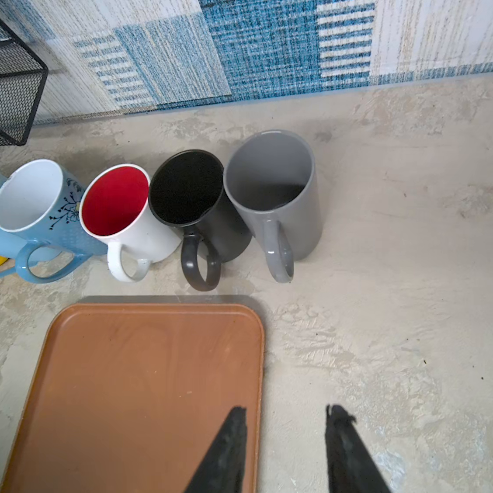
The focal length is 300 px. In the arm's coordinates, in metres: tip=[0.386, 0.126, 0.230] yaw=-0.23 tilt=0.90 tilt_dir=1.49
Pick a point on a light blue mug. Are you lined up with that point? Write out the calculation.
Light blue mug: at (39, 199)
Where the gripper would land if it went straight down: (324, 407)
Error right in the picture ≈ -0.315 m
Error up in the picture ≈ 0.209 m
Picture right, in the arm's axes = (cos(yaw), sin(yaw)) = (cos(-0.23), sin(-0.23)) = (0.974, -0.228)
Picture up, in the arm's axes = (-sin(yaw), cos(yaw)) = (0.228, 0.974)
Move = error right × picture right + error up × picture up = -0.315 × (0.974, -0.228) + 0.209 × (0.228, 0.974) = (-0.259, 0.275) m
Goal = tip + move = (0.386, 0.126) + (-0.259, 0.275) = (0.127, 0.401) m
Distance to move = √((-0.259)² + 0.275²) = 0.378 m
Lined up (within 0.02 m)? 0.378 ≥ 0.02, so no
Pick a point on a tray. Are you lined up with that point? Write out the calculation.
Tray: at (144, 374)
Where the gripper would land if it went straight down: (324, 407)
Error right in the picture ≈ -0.195 m
Error up in the picture ≈ 0.031 m
Picture right, in the arm's axes = (cos(yaw), sin(yaw)) = (cos(-0.23), sin(-0.23)) = (0.974, -0.228)
Picture up, in the arm's axes = (-sin(yaw), cos(yaw)) = (0.228, 0.974)
Move = error right × picture right + error up × picture up = -0.195 × (0.974, -0.228) + 0.031 × (0.228, 0.974) = (-0.183, 0.075) m
Goal = tip + move = (0.386, 0.126) + (-0.183, 0.075) = (0.203, 0.201) m
Distance to move = √((-0.183)² + 0.075²) = 0.198 m
Lined up (within 0.02 m)? 0.198 ≥ 0.02, so no
